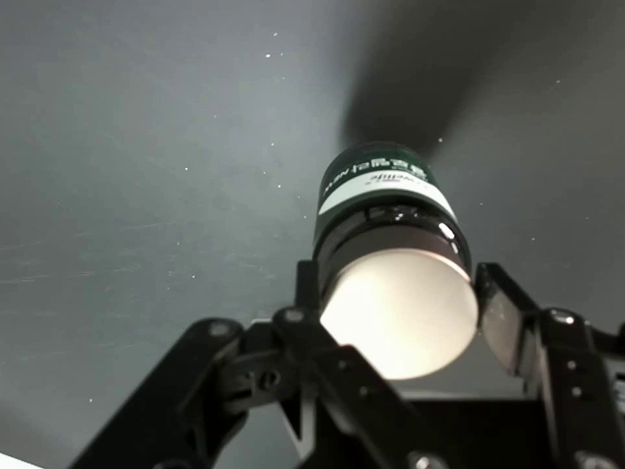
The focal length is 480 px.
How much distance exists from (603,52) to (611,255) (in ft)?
0.47

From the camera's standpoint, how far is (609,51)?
10.93 inches

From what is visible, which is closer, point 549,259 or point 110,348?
point 549,259

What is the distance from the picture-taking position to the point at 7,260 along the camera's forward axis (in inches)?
15.05

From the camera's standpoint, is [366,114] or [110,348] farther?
[110,348]

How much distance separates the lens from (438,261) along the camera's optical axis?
0.15 m

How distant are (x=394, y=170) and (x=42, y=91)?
0.25 m

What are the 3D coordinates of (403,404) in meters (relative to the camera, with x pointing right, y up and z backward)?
(0.016, -0.030, -0.083)

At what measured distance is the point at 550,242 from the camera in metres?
0.34

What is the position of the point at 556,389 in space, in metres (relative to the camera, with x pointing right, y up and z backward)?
(0.046, -0.029, -0.089)

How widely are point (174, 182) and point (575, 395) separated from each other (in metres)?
0.30

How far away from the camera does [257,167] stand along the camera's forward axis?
328 mm

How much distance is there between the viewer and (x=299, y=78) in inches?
11.75

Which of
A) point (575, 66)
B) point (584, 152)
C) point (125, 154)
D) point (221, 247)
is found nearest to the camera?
point (575, 66)

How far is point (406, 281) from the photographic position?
0.514ft

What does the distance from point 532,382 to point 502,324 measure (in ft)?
0.07

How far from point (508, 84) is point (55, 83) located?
0.29m

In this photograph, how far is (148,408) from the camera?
0.293ft

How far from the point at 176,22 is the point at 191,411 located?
0.26 m

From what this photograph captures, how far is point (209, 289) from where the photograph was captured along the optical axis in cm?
38.1

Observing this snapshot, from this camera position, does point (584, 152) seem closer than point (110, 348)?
Yes

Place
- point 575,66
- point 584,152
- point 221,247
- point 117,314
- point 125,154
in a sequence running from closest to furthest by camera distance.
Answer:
point 575,66 → point 584,152 → point 125,154 → point 221,247 → point 117,314

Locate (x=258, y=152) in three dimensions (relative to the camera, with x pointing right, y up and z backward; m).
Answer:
(-0.037, 0.055, -0.323)
